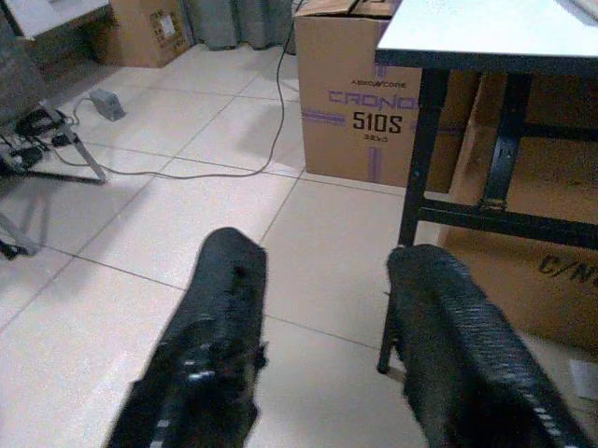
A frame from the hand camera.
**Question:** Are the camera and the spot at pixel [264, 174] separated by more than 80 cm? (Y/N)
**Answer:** Y

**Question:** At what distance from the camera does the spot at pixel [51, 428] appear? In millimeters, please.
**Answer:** 798 mm

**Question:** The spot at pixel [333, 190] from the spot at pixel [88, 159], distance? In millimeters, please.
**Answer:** 835 mm

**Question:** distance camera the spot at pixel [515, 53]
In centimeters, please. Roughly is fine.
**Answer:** 29 cm

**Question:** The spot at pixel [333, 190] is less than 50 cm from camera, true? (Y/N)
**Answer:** N

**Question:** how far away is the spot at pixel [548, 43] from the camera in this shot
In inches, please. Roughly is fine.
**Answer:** 12 in

